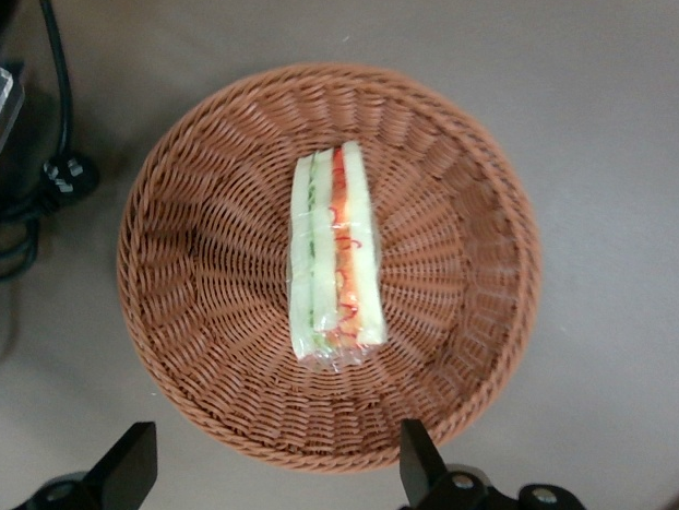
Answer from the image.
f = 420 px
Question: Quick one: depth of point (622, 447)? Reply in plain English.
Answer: Estimated at 0.358 m.

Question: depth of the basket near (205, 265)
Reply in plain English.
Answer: It's roughly 0.331 m from the lens.

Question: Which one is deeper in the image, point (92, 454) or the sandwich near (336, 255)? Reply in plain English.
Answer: Farther: point (92, 454)

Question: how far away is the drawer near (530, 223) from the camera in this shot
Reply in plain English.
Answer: I'd need a view that shows the drawer, and this one doesn't.

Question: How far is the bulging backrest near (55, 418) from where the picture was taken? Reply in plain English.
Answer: I can't answer that: there isn't a bulging backrest in the photo.

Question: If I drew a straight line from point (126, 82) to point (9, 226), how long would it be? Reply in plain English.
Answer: The distance is about 0.149 m.

